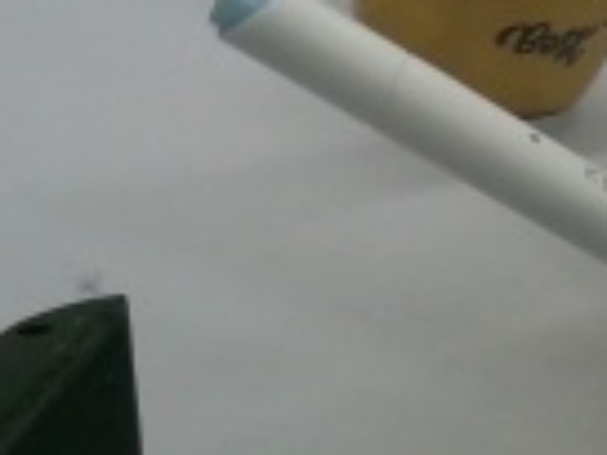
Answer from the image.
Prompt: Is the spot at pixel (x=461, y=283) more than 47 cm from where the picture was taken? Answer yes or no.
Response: no

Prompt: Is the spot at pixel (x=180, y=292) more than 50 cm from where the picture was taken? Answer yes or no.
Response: no

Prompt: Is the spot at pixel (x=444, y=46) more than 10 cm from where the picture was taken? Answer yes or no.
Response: yes

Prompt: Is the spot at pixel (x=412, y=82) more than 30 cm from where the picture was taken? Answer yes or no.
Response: no

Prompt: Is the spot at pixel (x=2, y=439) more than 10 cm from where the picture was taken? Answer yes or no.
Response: no

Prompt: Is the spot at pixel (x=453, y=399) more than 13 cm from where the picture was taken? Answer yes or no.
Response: yes

